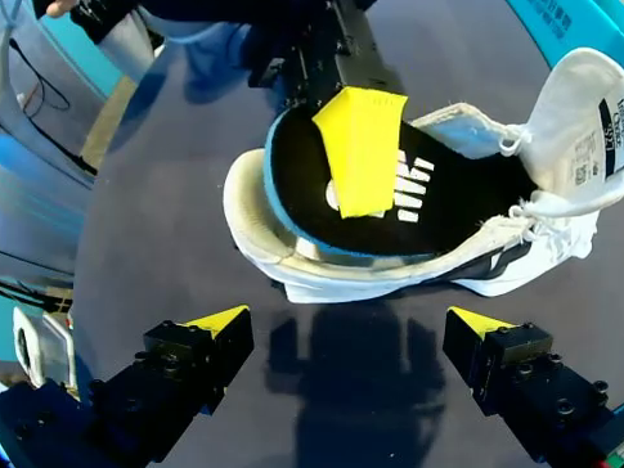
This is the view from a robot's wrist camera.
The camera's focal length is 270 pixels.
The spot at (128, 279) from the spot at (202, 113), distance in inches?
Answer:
8.0 in.
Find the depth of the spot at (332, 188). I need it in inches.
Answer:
3.4 in.
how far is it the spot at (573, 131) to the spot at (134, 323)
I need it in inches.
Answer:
14.5 in.
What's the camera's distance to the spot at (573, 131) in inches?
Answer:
2.9 in.
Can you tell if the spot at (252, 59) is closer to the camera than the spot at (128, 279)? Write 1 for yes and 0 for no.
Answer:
1
